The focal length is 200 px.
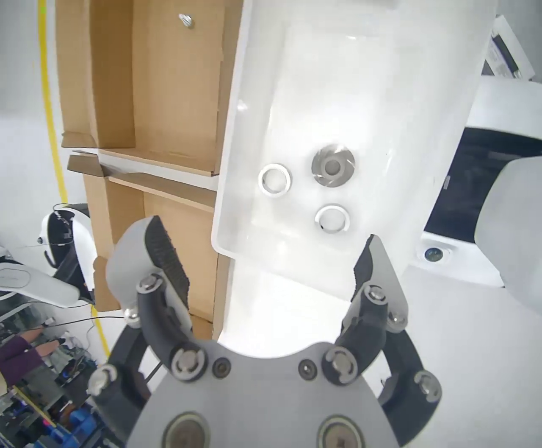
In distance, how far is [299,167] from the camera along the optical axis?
0.290m

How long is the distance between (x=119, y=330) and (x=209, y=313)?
229.7 cm

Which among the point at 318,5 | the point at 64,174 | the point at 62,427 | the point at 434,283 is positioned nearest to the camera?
the point at 318,5

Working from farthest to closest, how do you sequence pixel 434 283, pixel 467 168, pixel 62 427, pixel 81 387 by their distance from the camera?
pixel 62 427 → pixel 81 387 → pixel 434 283 → pixel 467 168

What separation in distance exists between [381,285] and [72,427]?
5.847 metres

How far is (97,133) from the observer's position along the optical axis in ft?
0.998

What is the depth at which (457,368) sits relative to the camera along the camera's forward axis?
945 millimetres

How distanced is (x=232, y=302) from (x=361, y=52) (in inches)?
17.51

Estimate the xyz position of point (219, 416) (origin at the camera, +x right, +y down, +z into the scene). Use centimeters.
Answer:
(-1.1, 4.8, 4.9)

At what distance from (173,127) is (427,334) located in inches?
51.90

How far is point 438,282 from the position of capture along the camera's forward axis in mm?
844

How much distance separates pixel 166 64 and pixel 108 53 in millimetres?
87

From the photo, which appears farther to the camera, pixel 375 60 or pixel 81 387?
pixel 81 387

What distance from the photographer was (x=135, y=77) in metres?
0.317

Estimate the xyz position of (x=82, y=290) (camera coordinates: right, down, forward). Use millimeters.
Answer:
(-1201, 423, 1272)

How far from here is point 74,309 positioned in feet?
7.103

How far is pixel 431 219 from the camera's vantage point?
60.7 centimetres

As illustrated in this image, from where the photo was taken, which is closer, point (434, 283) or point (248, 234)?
point (248, 234)

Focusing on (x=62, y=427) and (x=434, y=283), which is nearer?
(x=434, y=283)

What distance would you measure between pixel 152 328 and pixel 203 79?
0.335 metres

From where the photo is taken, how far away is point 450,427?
3.569 feet

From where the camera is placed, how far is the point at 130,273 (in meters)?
0.079

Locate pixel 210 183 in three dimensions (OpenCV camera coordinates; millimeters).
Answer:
(-89, -72, 338)
